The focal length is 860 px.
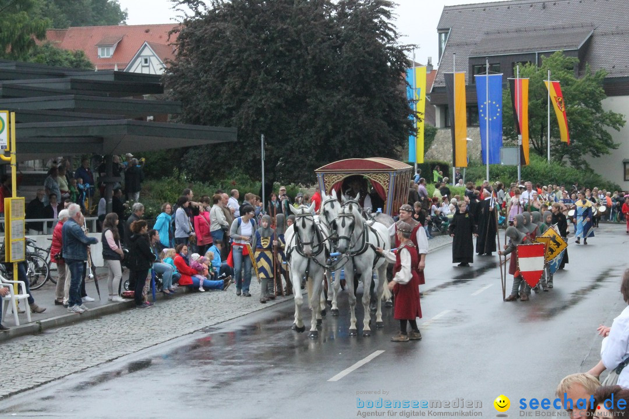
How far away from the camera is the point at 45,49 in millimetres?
68375

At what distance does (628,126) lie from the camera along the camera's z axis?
62.4 m

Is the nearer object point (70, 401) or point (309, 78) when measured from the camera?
point (70, 401)

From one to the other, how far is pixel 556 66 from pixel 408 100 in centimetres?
2575

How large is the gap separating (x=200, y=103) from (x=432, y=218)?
444 inches

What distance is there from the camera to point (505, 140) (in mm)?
61156

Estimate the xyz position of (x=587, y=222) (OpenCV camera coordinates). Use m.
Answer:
(9.00, 0.43, 28.30)

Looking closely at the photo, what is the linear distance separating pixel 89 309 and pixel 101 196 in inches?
410

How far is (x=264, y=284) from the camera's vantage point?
16719 mm

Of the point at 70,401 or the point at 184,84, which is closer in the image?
the point at 70,401

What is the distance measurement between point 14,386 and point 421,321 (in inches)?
257

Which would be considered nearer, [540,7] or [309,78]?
[309,78]

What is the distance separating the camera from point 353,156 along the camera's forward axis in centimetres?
3416

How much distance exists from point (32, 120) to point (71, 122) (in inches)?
78.8

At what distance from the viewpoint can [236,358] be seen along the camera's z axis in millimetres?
11383

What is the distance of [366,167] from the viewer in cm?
1983

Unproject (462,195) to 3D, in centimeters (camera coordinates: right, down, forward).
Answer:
(694, -67, 4031)

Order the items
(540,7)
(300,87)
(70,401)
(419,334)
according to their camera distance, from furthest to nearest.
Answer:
1. (540,7)
2. (300,87)
3. (419,334)
4. (70,401)

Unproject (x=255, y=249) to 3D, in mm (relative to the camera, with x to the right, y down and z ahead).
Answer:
(-1180, 808, 17125)

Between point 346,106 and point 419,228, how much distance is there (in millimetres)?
21461

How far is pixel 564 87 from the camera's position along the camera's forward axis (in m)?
58.8

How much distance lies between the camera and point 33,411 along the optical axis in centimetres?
898

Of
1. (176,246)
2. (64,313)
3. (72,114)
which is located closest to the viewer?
(64,313)
